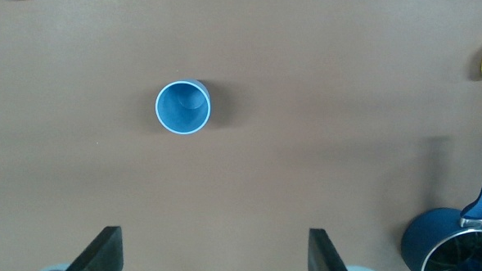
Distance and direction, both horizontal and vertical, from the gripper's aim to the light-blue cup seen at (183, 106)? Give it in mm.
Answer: left 84 millimeters, up 38 millimeters
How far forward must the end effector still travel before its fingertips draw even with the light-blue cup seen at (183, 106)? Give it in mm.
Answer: 407 millimeters
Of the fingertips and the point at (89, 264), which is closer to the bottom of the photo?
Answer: the point at (89, 264)
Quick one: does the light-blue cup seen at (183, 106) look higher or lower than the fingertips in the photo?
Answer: higher
